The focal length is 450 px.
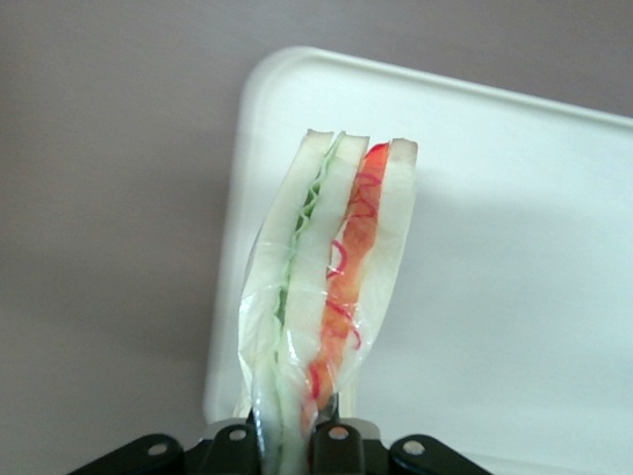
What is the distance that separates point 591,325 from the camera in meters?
0.289

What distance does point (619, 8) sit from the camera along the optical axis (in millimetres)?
241

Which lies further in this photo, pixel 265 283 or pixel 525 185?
pixel 525 185

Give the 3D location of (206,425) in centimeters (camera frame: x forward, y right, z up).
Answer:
(32.2, -7.9, -13.6)

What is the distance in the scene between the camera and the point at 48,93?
0.266 m

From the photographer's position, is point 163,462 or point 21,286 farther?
point 21,286

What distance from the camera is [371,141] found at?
0.865ft

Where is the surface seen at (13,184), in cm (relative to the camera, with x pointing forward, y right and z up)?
(28.1, -18.3, 3.2)

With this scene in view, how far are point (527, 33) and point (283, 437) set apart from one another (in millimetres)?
244

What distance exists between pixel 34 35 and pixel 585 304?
367 mm

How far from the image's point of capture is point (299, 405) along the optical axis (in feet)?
0.397

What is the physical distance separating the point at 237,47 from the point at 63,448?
1.010ft

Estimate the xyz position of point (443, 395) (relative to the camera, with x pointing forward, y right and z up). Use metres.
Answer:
(0.307, 0.089, -0.111)

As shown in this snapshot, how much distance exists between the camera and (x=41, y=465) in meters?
0.337

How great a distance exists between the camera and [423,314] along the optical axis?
29.1 centimetres

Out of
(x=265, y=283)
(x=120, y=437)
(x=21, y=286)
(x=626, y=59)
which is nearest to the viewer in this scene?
(x=265, y=283)

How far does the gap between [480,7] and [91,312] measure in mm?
301

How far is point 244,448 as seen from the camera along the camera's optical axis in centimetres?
10.9

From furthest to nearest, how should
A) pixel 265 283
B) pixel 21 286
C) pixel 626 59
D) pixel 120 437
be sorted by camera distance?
pixel 120 437
pixel 21 286
pixel 626 59
pixel 265 283

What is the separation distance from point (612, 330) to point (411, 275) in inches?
5.62

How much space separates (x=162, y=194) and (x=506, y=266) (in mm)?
219

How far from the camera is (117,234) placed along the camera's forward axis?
287mm

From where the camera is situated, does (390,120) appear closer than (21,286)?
Yes
